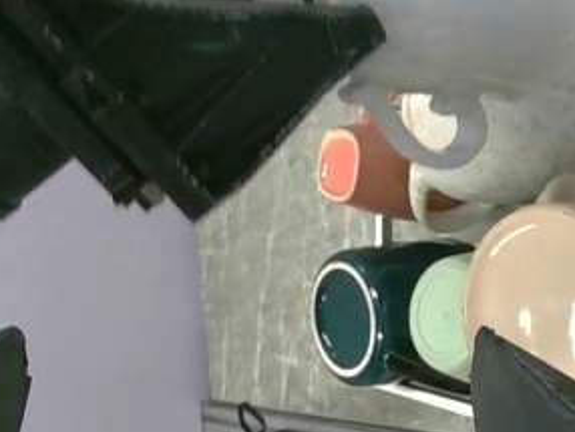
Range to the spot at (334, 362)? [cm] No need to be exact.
48 centimetres.

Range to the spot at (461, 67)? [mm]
275 millimetres.

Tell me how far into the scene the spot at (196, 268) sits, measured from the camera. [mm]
986 millimetres.

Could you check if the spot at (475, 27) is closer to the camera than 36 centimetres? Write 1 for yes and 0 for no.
1

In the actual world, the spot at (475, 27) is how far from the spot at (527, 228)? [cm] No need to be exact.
7 centimetres.

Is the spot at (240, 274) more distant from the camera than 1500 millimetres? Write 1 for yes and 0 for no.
0

